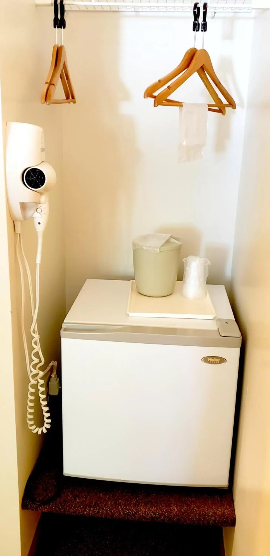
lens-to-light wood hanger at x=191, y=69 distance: 1.82 m.
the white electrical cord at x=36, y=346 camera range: 1.82 m.
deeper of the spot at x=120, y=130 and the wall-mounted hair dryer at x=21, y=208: The spot at x=120, y=130.
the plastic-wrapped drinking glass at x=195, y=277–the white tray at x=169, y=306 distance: 0.13 m.
